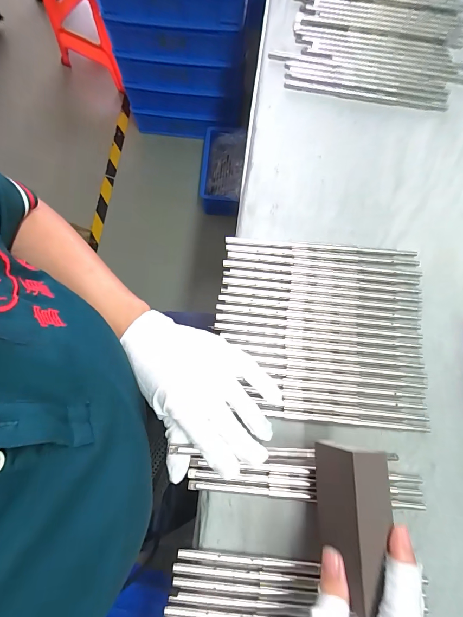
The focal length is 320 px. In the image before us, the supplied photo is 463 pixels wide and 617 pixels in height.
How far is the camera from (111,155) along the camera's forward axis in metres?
1.257

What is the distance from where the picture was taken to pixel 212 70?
100.3 centimetres

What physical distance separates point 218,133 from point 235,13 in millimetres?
342

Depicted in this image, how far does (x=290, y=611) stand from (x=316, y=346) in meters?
0.222

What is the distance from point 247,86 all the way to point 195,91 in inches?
6.87

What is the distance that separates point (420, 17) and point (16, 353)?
61.3 centimetres

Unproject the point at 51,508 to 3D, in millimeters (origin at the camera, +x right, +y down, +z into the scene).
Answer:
(-94, 105, 168)

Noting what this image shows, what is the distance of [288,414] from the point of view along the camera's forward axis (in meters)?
0.305

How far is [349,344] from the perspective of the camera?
1.073 feet

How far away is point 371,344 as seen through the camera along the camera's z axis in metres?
0.329

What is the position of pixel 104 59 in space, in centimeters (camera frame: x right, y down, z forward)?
(-48.0, -94.2, 121.5)

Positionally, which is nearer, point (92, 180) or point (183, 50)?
point (183, 50)

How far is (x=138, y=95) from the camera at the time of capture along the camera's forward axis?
1.121 m

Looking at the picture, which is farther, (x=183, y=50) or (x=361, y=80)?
(x=183, y=50)

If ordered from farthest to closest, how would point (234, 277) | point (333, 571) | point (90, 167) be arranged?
point (90, 167)
point (234, 277)
point (333, 571)

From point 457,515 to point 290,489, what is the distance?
154mm

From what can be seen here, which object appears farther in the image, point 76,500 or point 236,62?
point 236,62

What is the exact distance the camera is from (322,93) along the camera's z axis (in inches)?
16.43

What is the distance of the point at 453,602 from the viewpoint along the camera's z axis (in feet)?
0.901

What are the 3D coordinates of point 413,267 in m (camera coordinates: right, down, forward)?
(0.202, -0.045, 0.355)

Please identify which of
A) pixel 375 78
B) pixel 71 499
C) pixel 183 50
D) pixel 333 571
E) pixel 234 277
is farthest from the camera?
pixel 183 50

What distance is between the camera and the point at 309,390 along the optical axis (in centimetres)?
31.3

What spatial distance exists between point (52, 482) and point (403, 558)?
0.690 feet
